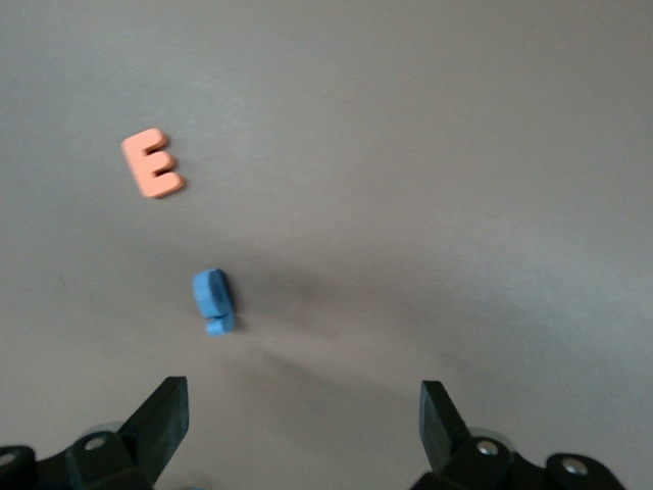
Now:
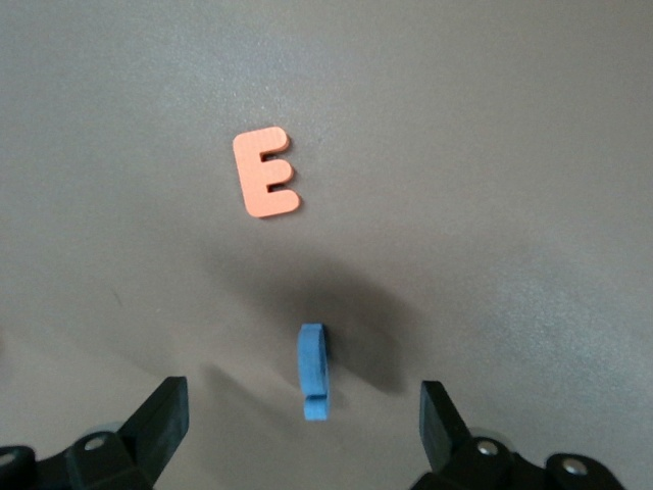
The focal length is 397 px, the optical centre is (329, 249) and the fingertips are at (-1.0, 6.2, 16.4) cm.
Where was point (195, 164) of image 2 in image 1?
[100, 168]
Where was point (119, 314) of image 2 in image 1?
[66, 292]
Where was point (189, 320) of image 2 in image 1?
[119, 285]
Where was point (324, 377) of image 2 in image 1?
[222, 303]
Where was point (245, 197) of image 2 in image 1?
[139, 184]
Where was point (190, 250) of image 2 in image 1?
[109, 232]
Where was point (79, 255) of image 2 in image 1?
[26, 253]
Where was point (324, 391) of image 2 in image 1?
[222, 314]
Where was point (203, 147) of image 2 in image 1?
[103, 154]
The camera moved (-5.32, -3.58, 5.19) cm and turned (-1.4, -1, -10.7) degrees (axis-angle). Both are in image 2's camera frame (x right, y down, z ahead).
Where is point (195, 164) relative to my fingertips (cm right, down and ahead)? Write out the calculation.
In image 1: (100, 168)
Lens distortion: small
With the camera's turn undone = (100, 168) rotated by (1.4, 1, 10.7) degrees = (127, 118)
Shift in x = 127 - 195 = -68 px
Pixels from centre = 127 - 329 = -202 px
Depth = (focal length * move right - pixels from centre * move ahead) / shift = (397 * (-5.32) - (-202) * 5.19) / (-68) = (-2112.04 - (-1048.38)) / (-68) = -1063.66 / (-68) = 15.6 cm
Right of the camera = (x - centre x) * depth / focal length = (195 - 329) * 15.6 / 397 = -5.3 cm
Down from the camera = (y - centre y) * depth / focal length = (164 - 249) * 15.6 / 397 = -3.3 cm
Offset = (right, down, depth) - fingertips = (-5.3, -3.3, 15.6) - (-1.0, 6.2, 16.4) = (-4.3, -9.5, -0.8) cm
Between the fingers? no
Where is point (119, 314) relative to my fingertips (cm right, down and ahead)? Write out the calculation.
In image 1: (66, 292)
Lens distortion: small
With the camera's turn undone = (66, 292) rotated by (1.4, 1, 10.7) degrees = (74, 234)
Shift in y = 234 - 314 = -80 px
Pixels from centre = 234 - 249 = -15 px
Depth = (focal length * move down - pixels from centre * move ahead) / shift = (397 * (-3.58) - (-15) * 5.19) / (-80) = (-1421.26 - (-77.85)) / (-80) = -1343.41 / (-80) = 16.8 cm
Right of the camera = (x - centre x) * depth / focal length = (119 - 329) * 16.8 / 397 = -8.9 cm
Down from the camera = (y - centre y) * depth / focal length = (314 - 249) * 16.8 / 397 = 2.8 cm
Offset = (right, down, depth) - fingertips = (-8.9, 2.8, 16.8) - (-1.0, 6.2, 16.4) = (-7.9, -3.4, 0.4) cm
Between the fingers? no
